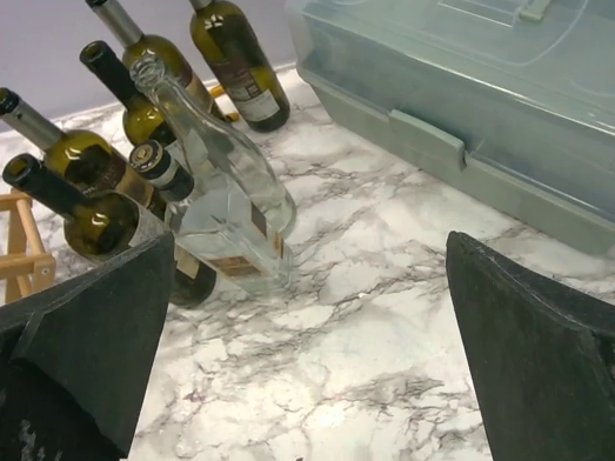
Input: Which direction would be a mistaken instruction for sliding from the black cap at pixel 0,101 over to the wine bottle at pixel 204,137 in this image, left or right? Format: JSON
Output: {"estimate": "left"}
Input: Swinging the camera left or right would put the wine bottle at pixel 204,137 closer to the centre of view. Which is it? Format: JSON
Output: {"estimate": "left"}
